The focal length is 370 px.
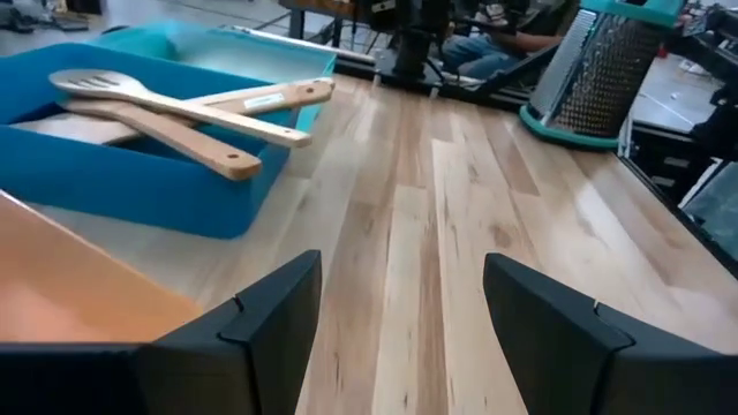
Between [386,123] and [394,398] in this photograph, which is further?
[386,123]

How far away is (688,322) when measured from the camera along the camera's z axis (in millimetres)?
329

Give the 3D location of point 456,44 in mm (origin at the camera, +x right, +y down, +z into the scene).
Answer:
(485, -957, 2136)

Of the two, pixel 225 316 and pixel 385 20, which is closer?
pixel 225 316

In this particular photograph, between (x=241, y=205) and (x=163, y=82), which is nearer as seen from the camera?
(x=241, y=205)

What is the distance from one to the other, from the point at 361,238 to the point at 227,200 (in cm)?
12.5

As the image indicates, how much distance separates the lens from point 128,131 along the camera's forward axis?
32.6 centimetres

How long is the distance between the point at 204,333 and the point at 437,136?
0.521m

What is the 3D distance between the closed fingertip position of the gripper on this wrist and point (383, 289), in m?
0.202

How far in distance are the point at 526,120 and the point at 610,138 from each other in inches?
5.30

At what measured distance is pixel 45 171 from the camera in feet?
0.896

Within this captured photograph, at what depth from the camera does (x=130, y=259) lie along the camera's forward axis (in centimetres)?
27.4

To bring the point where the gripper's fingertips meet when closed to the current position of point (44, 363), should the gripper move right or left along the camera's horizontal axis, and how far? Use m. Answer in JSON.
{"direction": "left", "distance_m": 0.041}

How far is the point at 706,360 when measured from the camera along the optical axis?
43 mm

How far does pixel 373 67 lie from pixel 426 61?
104mm

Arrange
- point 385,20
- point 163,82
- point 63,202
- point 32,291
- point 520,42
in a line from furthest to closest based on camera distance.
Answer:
point 520,42 → point 385,20 → point 163,82 → point 63,202 → point 32,291

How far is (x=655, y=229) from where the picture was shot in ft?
1.446

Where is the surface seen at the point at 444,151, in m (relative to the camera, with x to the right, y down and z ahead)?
(0.100, -0.081, 0.514)

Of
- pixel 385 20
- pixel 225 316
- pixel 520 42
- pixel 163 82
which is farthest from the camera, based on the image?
pixel 520 42

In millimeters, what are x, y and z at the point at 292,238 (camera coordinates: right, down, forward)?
(-70, 24, 331)

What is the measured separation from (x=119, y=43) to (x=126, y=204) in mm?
283

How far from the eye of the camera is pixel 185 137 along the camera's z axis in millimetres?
294

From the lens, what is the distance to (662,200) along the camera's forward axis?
0.515 metres

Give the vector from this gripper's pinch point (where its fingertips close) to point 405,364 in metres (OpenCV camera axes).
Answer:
(0.013, 0.087, 0.147)

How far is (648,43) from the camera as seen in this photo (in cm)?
52.9

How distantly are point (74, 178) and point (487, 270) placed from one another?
31.0 centimetres

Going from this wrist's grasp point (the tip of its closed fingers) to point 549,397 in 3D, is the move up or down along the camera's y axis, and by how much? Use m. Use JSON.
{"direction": "down", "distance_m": 0.018}
